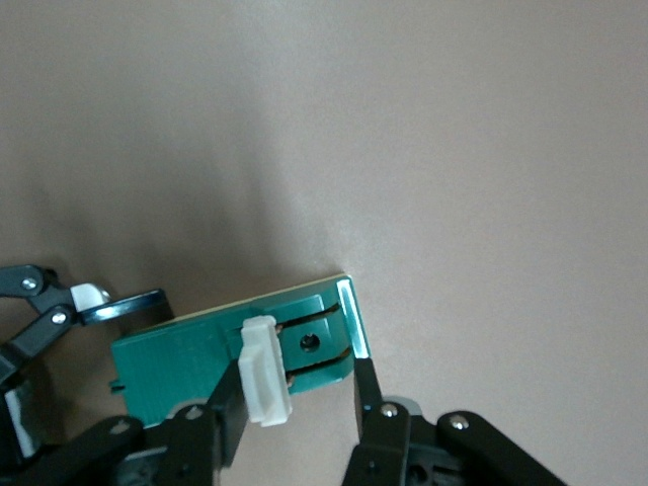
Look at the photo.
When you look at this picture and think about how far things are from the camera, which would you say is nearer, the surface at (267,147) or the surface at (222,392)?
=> surface at (222,392)
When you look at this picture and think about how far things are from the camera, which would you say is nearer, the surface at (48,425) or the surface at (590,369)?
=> surface at (48,425)
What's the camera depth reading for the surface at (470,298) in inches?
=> 9.2
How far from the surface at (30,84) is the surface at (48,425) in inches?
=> 7.1
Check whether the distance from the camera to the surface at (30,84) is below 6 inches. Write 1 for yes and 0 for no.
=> 0
